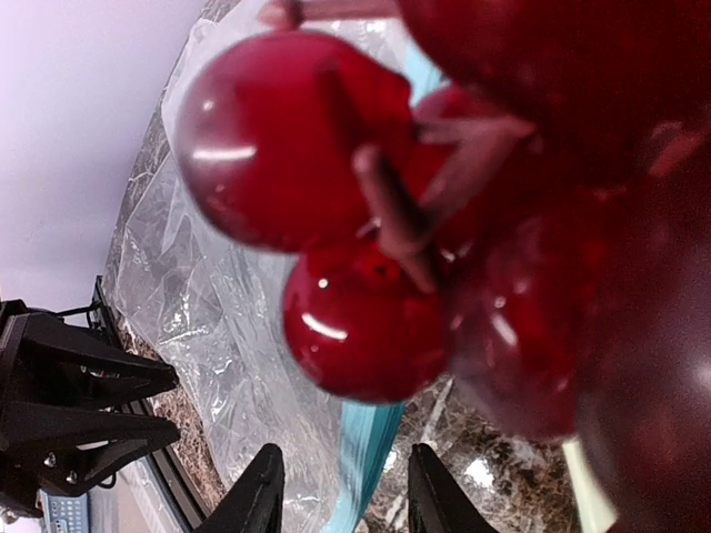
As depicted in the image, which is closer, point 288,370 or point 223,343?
point 288,370

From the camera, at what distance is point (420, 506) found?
0.078m

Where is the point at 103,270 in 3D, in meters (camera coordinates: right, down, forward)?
(-0.418, 0.005, 0.568)

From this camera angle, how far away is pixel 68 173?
1.675 ft

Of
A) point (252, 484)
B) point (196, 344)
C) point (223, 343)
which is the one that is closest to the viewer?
point (252, 484)

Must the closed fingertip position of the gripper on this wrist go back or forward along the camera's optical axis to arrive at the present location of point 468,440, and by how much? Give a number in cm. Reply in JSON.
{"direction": "forward", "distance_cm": 2.8}

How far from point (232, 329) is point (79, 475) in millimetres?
132

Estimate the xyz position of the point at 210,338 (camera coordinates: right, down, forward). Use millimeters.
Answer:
(-95, 50, 254)

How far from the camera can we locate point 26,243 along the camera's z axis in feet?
1.598

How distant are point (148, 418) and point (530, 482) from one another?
151 millimetres

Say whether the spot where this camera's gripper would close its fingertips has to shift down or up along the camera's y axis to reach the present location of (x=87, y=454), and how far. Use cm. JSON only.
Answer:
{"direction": "down", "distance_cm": 3.9}

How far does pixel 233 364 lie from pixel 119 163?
52.6cm

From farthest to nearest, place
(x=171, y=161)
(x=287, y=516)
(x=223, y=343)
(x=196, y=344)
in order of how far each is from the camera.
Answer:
(x=171, y=161) → (x=196, y=344) → (x=223, y=343) → (x=287, y=516)

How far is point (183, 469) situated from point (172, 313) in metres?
0.135

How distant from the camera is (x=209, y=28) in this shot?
449 millimetres

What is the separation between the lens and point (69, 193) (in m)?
0.521

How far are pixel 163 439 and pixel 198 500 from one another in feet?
0.459

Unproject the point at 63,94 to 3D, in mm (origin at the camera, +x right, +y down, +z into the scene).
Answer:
(-465, -285, 465)

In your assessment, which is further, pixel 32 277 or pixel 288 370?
pixel 32 277

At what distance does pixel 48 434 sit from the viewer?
107mm

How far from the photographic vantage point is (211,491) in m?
0.226

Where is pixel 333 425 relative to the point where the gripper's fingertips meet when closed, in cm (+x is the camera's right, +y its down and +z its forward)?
(-0.6, 2.1, 7.2)

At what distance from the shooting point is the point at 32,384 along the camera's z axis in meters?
0.134

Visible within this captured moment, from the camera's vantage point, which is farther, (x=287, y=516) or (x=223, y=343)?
(x=223, y=343)

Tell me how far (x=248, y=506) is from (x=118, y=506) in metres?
0.496

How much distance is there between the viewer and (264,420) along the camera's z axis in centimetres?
19.9

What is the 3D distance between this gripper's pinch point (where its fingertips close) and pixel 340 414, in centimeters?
7.2
